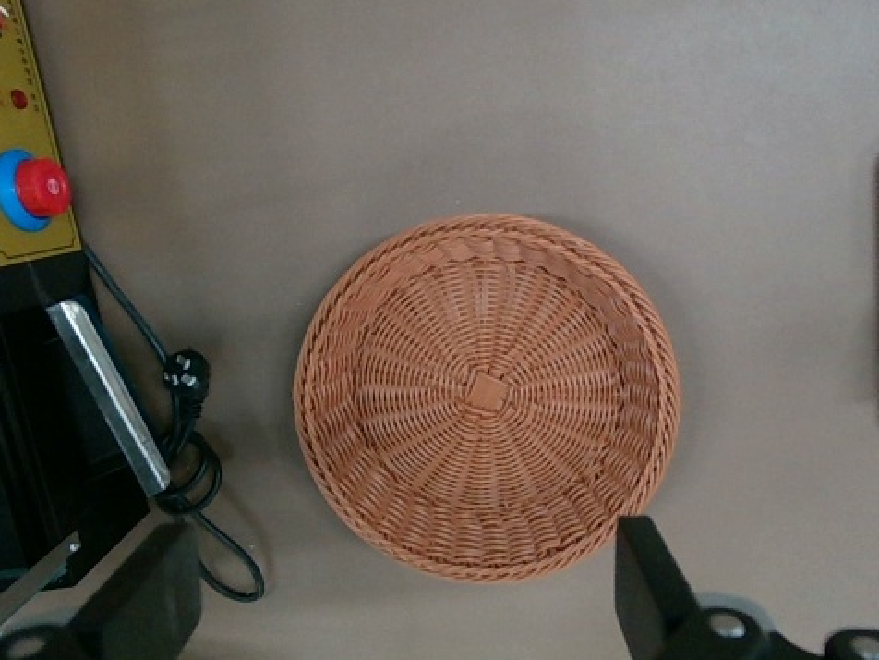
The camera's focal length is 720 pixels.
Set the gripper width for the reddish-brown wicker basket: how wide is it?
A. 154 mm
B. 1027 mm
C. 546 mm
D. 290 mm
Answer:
D
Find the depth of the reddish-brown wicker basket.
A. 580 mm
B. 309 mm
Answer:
A
